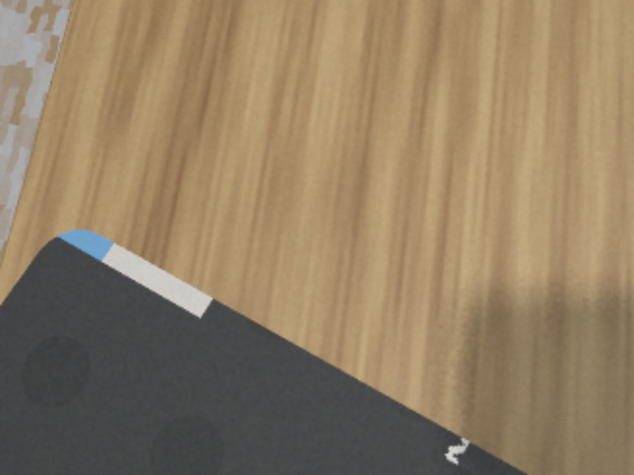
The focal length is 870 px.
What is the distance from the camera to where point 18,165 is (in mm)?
1409

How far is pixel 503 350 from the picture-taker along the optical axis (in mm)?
215

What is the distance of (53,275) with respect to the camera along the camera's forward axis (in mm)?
251

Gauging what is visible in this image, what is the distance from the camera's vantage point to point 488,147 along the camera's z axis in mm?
235

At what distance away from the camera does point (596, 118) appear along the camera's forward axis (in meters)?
0.23

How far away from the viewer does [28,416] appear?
0.780 feet

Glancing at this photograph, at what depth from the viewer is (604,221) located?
0.724 ft

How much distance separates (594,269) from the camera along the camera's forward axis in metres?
0.22
